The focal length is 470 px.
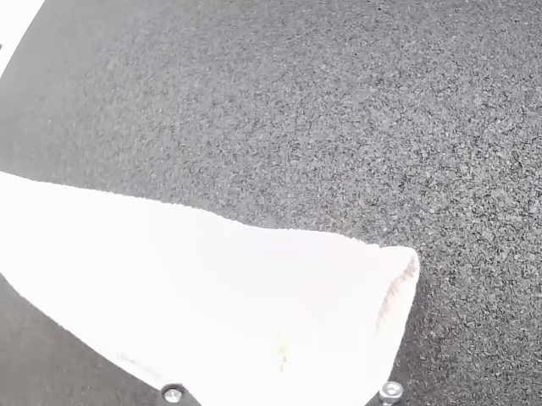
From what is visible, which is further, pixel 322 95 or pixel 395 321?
pixel 322 95

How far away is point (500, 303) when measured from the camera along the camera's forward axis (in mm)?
170

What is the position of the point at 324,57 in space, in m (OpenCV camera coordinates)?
(0.028, -0.092, 0.264)

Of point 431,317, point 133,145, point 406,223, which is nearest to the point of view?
point 431,317

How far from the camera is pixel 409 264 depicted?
19.0cm

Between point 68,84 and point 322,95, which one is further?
point 68,84

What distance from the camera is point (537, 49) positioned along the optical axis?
0.194 meters

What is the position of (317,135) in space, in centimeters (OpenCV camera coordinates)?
(2.1, -4.0, 24.7)

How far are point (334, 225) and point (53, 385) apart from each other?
24.5 cm

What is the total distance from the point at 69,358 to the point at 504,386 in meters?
0.282

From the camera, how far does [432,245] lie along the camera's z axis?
0.638 feet

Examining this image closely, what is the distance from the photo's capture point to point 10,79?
58.3 cm

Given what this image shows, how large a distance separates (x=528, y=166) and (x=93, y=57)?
41.7 centimetres

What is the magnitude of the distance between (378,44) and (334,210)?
10.2cm

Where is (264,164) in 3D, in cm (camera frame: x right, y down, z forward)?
(-0.7, -2.6, 25.8)

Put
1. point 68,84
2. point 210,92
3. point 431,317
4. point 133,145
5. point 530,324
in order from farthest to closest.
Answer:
point 68,84 → point 133,145 → point 210,92 → point 431,317 → point 530,324

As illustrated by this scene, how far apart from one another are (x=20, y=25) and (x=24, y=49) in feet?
0.425

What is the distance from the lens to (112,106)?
36.6 cm

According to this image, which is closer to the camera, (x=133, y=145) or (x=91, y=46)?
(x=133, y=145)

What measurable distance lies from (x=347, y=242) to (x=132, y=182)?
17.2 centimetres

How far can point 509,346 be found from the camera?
161 millimetres

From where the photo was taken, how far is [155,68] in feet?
1.157

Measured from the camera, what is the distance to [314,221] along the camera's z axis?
0.229 meters
